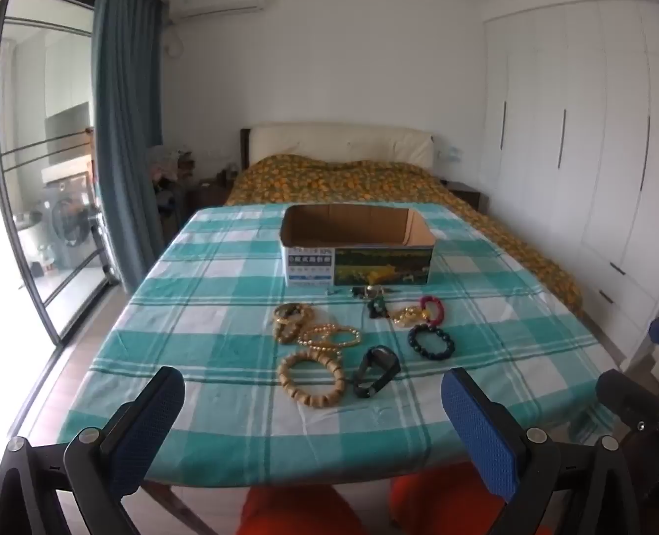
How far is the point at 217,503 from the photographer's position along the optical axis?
0.738m

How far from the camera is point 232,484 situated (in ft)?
0.809

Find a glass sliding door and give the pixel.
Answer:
(43,178)

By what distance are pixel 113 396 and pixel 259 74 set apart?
277.5 centimetres

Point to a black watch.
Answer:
(377, 369)

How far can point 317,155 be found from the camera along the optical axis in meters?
2.509

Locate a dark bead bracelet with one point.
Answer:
[431,341]

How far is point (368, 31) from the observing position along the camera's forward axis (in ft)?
7.240

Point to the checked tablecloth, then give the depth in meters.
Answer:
(226,410), 0.316 meters

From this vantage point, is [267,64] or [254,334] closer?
[254,334]

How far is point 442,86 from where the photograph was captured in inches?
98.10

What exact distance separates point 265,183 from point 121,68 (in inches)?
55.85

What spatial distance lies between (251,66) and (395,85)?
1325mm

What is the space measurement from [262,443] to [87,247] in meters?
2.427

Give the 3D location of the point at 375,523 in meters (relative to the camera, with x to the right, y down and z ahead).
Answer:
(0.157, 0.777, 0.684)

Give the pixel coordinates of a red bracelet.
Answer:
[434,310]

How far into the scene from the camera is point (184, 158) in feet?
7.834

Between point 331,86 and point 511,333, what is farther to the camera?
point 331,86

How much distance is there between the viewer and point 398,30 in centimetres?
221.4

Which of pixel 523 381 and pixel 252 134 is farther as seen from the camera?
pixel 252 134

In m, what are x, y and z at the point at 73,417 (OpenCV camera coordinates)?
(-0.329, 0.190, 0.255)

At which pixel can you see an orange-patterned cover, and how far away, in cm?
(364, 180), 238.9 cm

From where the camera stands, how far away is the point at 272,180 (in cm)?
227.1
